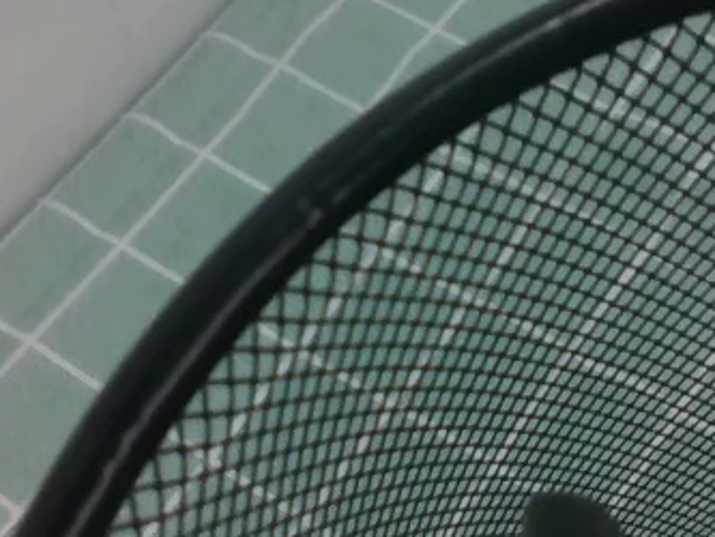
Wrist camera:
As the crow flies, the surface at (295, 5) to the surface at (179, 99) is 5.9 cm.
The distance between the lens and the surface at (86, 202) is 46.6 cm.
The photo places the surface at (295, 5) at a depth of 49.9 cm.
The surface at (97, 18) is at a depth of 49.1 cm.
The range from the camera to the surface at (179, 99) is 48.4 cm.
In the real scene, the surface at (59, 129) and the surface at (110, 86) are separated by 2.6 cm, point to point.
